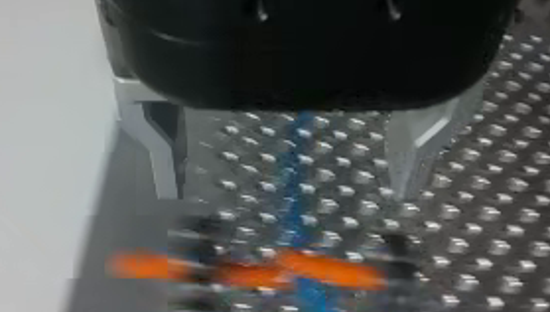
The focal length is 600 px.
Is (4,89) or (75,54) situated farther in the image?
(75,54)

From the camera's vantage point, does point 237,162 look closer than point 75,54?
Yes

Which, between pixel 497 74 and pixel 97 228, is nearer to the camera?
pixel 97 228

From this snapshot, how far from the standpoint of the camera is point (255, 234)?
281 mm

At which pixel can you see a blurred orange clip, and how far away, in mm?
[265, 271], 267 mm

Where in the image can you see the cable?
(296, 166)

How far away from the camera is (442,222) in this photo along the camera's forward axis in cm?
29.6

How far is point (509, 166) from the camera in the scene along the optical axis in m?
0.327

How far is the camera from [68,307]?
0.247 meters

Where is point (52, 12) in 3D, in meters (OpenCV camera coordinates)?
(-0.150, -0.096, 0.398)

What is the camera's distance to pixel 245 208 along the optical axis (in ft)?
0.955

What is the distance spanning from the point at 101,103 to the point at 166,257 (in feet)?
0.386

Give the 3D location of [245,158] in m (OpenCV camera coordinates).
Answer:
(-0.016, 0.002, 0.314)

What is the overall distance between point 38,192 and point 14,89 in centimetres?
8.5

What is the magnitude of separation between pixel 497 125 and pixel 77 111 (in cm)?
23.9

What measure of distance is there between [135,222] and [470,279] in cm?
15.6

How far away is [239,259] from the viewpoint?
0.271m

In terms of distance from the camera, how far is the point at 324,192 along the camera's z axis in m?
0.303

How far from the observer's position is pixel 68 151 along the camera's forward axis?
0.314 metres
